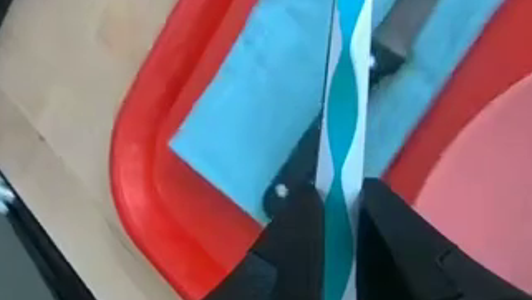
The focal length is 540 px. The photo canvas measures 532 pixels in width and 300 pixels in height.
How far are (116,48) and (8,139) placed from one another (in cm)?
13.1

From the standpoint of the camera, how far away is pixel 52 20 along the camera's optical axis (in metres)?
0.411

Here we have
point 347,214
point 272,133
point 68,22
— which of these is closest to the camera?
point 347,214

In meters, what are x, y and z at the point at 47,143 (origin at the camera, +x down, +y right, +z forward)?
(-0.006, -0.163, 0.408)

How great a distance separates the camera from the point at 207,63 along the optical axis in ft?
1.072

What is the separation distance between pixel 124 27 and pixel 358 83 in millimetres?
303

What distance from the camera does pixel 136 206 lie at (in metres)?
0.330

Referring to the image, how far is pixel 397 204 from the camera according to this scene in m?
0.092

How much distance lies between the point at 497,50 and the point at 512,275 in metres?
0.100

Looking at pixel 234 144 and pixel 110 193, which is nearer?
pixel 234 144

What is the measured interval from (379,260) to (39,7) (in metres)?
0.414

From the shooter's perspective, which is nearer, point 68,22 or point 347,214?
point 347,214

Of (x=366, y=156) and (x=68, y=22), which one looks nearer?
(x=366, y=156)

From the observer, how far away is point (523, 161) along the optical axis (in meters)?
0.227

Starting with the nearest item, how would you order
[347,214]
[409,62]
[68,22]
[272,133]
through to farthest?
1. [347,214]
2. [409,62]
3. [272,133]
4. [68,22]

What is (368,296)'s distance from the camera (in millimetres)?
83

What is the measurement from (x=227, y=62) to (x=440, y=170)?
0.446 ft

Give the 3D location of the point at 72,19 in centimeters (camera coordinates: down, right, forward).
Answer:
(-9.8, -14.5, 40.0)

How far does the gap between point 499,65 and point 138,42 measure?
9.10 inches

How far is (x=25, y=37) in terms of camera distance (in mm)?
427

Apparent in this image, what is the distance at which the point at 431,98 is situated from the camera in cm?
25.2

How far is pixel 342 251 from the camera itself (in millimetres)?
93

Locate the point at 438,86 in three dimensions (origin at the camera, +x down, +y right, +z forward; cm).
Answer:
(-3.0, 8.1, 25.0)
